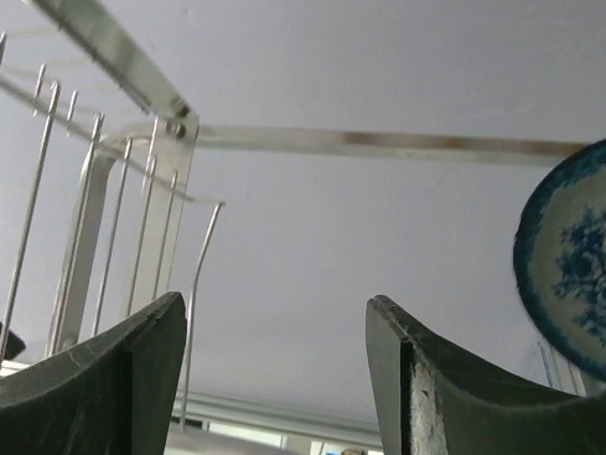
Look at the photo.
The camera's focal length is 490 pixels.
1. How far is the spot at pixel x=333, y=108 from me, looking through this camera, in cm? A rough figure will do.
approximately 47 cm
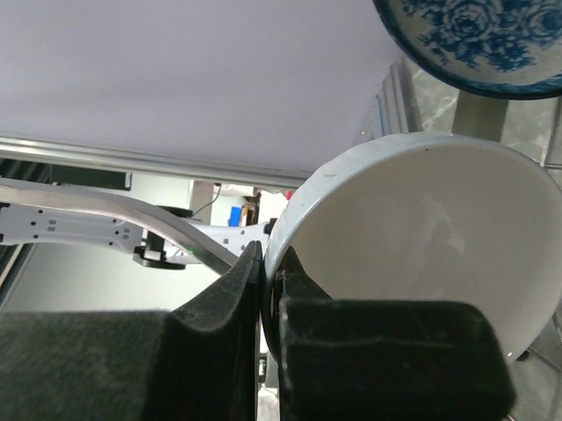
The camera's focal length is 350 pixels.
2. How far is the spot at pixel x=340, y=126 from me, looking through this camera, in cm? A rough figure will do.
approximately 62 cm
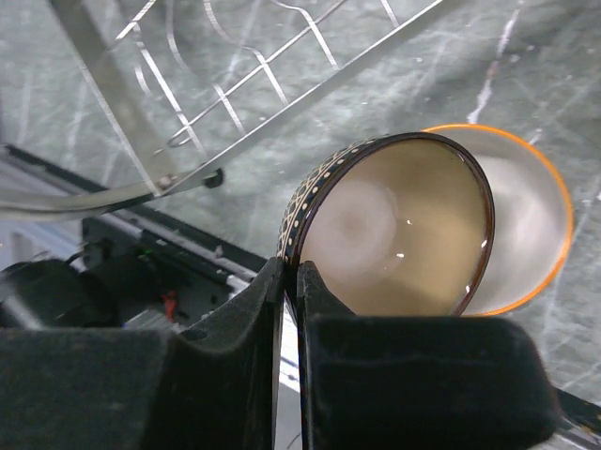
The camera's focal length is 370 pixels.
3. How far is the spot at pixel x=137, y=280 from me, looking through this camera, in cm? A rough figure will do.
approximately 35 cm
